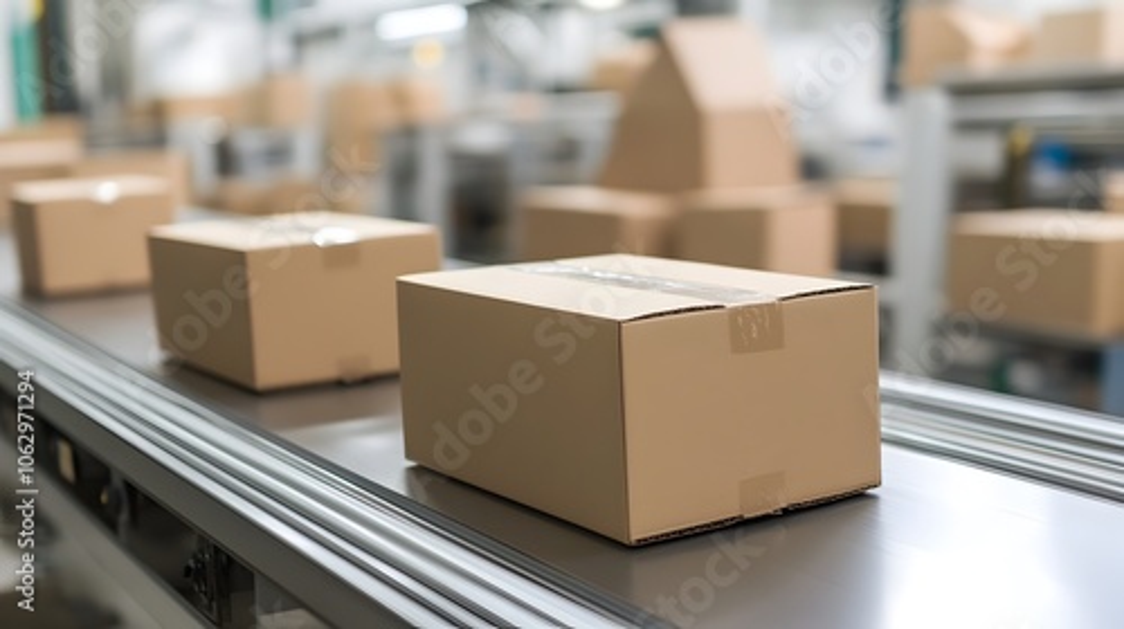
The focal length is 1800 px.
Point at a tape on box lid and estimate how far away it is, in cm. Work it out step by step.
Position in the image: (738, 302)
Edge pixels: (515, 266), (783, 326)
Size in the image = √((783 − 515)² + (326 − 266)²) = 275 px
Physical size ≈ 21.9 cm
Distance = focal length × physical size ÷ size in the image = 1800 × 21.9 ÷ 275 = 143.3 cm
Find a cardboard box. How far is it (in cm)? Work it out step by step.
Position in the image: (641, 392)
Edge pixels: (403, 374), (875, 405)
Size in the image = √((875 − 403)² + (405 − 374)²) = 473 px
Physical size ≈ 38.2 cm
Distance = focal length × physical size ÷ size in the image = 1800 × 38.2 ÷ 473 = 145.4 cm
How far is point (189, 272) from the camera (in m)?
1.969
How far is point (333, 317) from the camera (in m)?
1.900
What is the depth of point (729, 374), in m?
1.425
